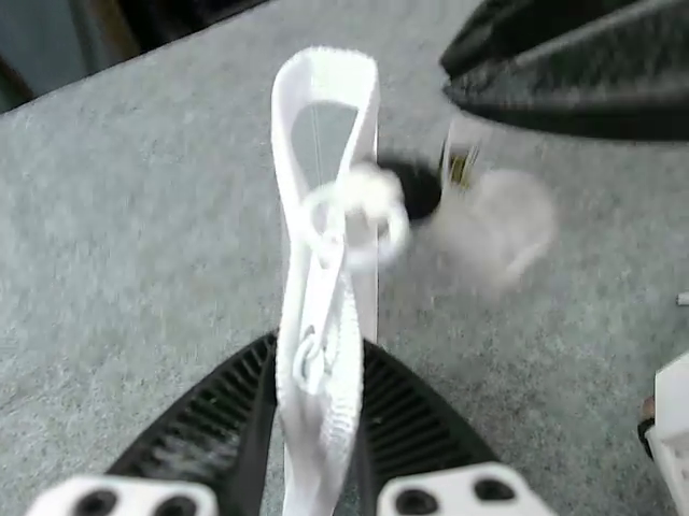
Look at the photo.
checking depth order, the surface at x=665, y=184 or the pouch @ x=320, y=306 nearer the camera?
the pouch @ x=320, y=306
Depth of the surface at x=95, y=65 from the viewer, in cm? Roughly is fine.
90 cm
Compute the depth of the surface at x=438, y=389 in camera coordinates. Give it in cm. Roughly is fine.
30 cm
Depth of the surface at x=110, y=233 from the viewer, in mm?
384 mm
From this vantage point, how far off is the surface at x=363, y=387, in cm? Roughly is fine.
11 cm
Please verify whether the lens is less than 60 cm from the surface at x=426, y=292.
yes
